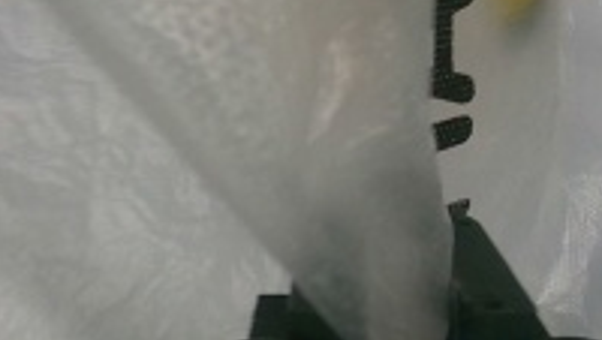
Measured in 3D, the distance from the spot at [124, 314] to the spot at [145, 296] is 0.9 cm.
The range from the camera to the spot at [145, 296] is 20.2 cm.
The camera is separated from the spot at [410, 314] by 8.3 cm.
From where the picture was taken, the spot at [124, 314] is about 20.3 cm away.
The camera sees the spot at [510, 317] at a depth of 7.1 cm.
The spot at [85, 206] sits 20.7 cm from the camera.
